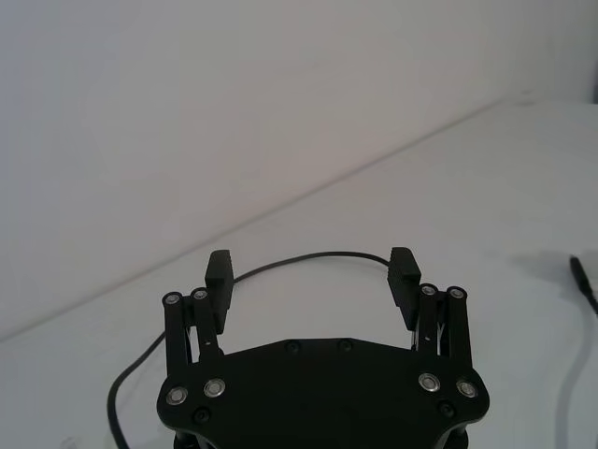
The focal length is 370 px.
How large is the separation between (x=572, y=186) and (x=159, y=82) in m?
0.50

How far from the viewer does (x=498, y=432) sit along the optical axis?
0.23m

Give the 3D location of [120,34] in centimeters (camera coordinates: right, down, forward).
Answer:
(-17.1, -18.4, 34.9)

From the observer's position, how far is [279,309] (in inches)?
14.44

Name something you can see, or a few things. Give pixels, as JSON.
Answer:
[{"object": "cable", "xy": [308, 254]}]

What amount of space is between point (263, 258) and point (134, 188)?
16.5 cm

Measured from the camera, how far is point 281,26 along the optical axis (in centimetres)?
44.4

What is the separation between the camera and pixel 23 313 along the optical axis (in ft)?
1.26

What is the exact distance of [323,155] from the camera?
0.56 metres

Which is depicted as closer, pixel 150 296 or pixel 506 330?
pixel 506 330

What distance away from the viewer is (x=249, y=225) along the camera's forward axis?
19.78 inches

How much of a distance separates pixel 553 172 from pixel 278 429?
0.55 metres

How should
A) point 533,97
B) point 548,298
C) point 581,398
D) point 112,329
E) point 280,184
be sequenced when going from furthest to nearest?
point 533,97 > point 280,184 > point 112,329 > point 548,298 > point 581,398

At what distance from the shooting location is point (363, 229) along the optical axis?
450 millimetres

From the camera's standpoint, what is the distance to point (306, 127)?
520 millimetres

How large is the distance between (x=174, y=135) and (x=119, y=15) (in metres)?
0.12

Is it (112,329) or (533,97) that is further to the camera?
(533,97)

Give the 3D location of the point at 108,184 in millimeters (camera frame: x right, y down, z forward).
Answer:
(-202, -44, 390)
